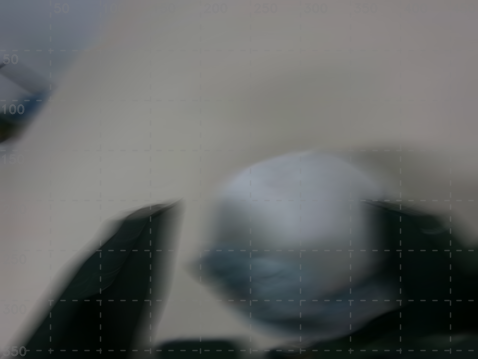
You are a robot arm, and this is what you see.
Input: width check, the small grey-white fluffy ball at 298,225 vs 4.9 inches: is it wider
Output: No
